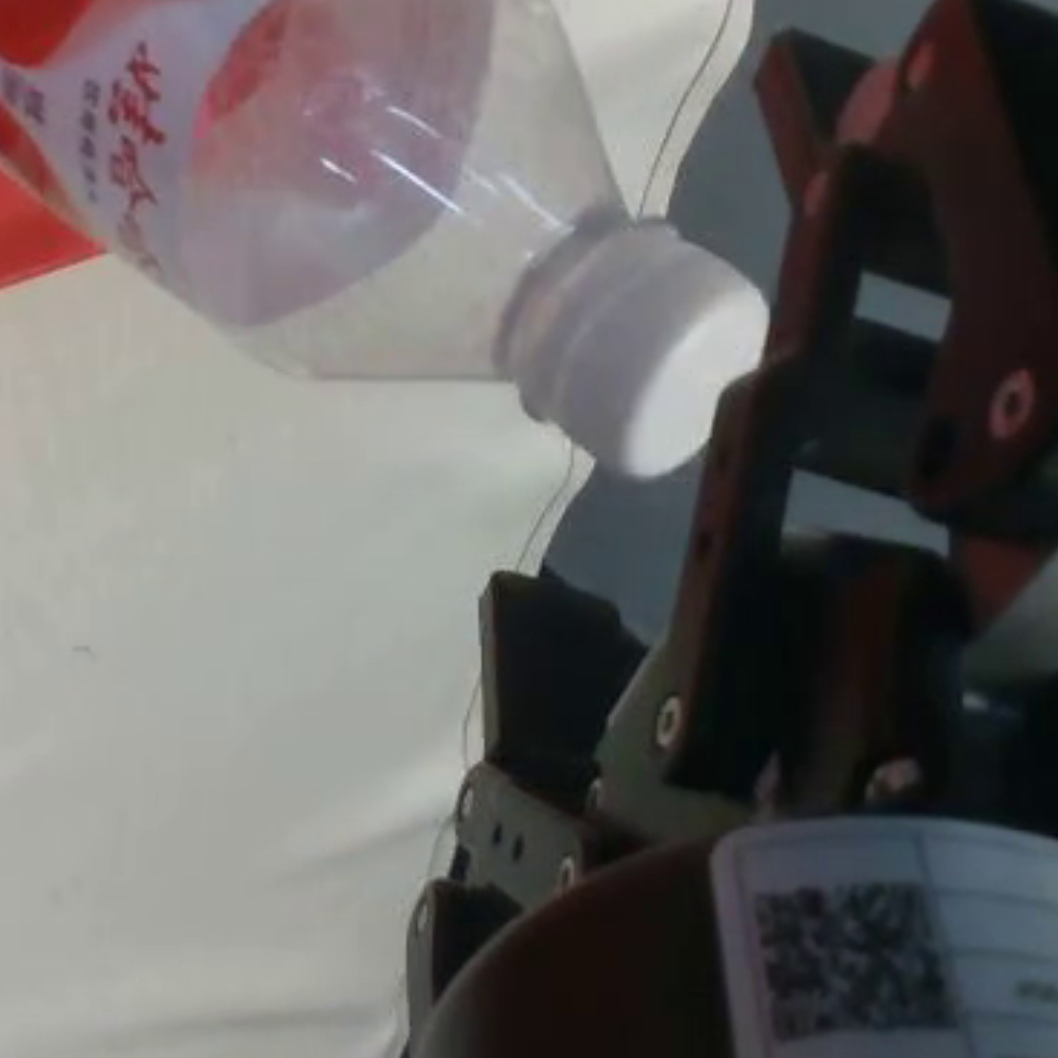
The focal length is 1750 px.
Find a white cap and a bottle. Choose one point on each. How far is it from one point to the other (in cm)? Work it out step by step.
White cap: pixel (635, 324), depth ≈ 23.2 cm
Bottle: pixel (289, 99), depth ≈ 23.9 cm
Difference across the image ≈ 5.6 cm
Depth difference = 23.9 - 23.2 = 0.7 cm
Distance = √(difference across the image² + depth difference²) = √(5.6² + 0.7²) = 5.6 cm
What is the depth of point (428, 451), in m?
0.69
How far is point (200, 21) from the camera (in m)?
0.24
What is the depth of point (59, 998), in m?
0.73
